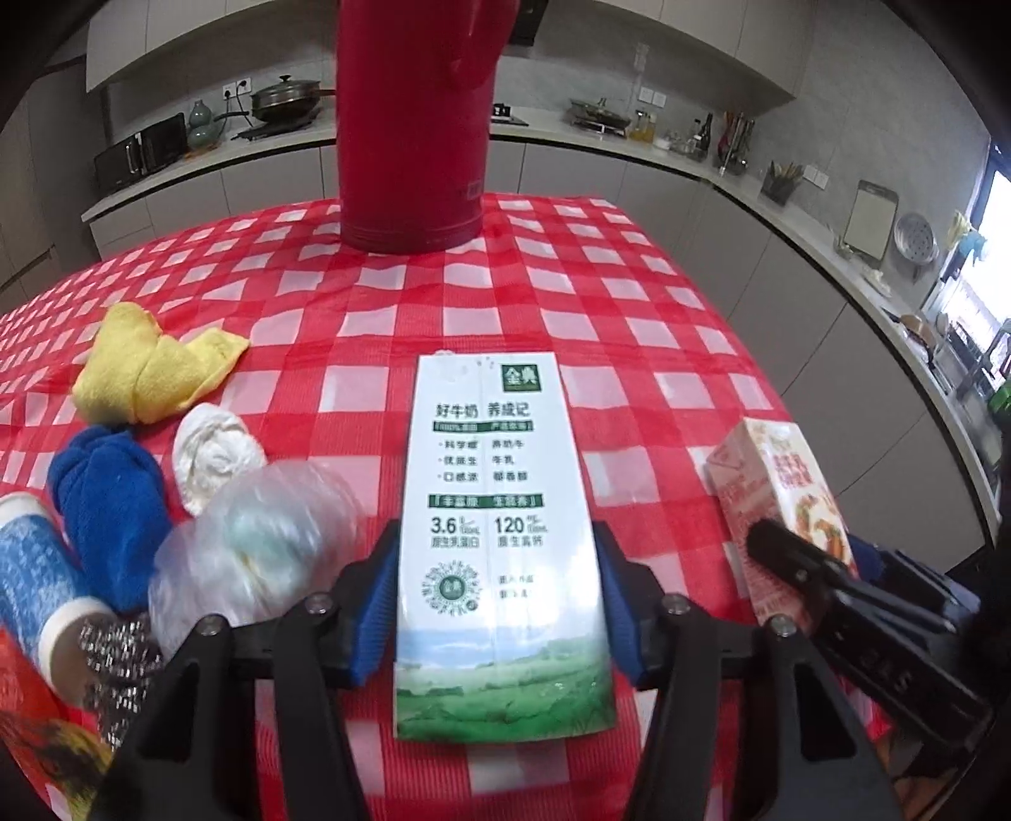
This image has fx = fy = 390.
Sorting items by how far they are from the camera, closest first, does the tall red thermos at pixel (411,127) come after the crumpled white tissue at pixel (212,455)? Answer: yes
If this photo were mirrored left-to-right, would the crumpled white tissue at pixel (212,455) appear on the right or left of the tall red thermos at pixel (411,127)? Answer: right
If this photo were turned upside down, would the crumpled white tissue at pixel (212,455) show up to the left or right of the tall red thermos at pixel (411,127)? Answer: right
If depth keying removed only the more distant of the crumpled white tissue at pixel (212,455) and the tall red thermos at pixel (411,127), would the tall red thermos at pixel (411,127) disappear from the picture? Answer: yes
